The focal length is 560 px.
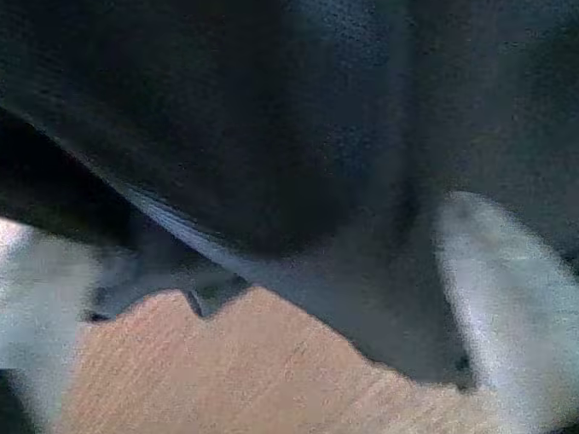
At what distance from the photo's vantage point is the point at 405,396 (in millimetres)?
485

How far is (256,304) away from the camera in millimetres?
422

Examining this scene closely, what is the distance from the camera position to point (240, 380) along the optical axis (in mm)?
479

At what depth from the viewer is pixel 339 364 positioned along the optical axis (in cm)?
46.4

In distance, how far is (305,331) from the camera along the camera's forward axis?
0.44m

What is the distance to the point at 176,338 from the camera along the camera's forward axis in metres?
0.45

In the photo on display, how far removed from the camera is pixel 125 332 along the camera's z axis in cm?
44.6

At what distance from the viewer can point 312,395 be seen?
0.49m

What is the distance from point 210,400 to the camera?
0.50m
